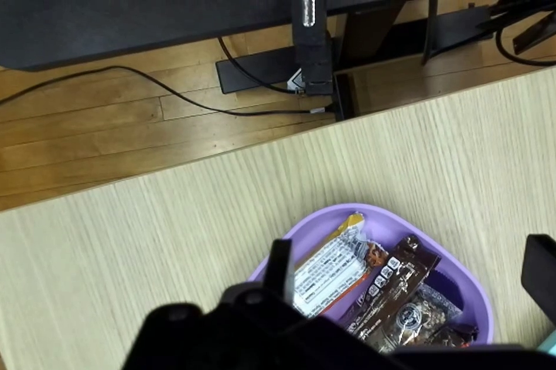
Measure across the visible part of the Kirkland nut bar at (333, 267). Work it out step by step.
True size: about 4.0 cm
Opposite edges: (317, 247), (350, 289)
Size in pixels = sqrt((350 - 317)^2 + (289 - 247)^2) = 53 px
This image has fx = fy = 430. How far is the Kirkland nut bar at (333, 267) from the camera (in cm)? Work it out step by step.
Depth = focal length * true size / size in pixels = 430 * 4.0 / 53 = 32.5 cm
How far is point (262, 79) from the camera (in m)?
0.98
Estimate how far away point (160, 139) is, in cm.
105.3
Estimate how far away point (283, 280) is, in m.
0.13
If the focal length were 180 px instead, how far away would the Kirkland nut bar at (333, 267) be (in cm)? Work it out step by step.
Depth = focal length * true size / size in pixels = 180 * 4.0 / 53 = 13.6 cm
